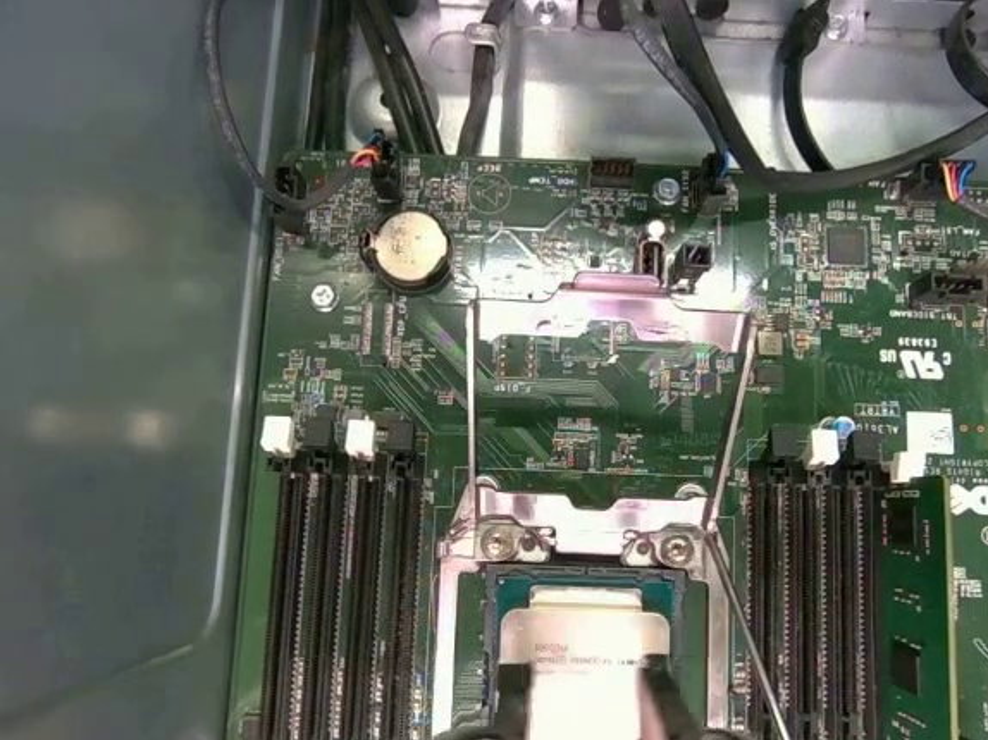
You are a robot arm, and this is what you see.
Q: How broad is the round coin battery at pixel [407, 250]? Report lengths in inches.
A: 0.9 inches
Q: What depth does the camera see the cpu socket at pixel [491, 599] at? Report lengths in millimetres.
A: 174 millimetres
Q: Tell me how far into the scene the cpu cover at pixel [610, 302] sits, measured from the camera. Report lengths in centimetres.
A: 18.8 centimetres
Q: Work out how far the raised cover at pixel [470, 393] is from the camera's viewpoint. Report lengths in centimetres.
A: 18.4 centimetres
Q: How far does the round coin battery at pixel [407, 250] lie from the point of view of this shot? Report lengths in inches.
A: 7.3 inches
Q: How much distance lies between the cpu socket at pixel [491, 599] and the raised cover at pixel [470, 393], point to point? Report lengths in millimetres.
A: 54 millimetres
